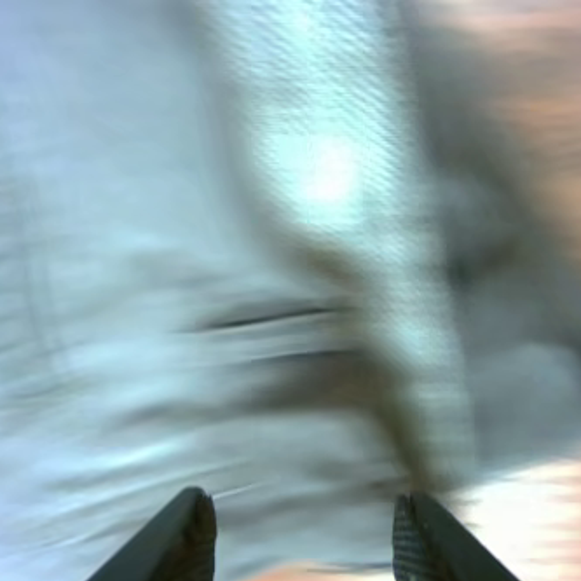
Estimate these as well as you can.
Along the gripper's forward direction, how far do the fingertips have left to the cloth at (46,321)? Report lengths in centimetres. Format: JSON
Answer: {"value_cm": 12}
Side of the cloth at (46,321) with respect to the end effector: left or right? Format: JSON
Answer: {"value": "left"}
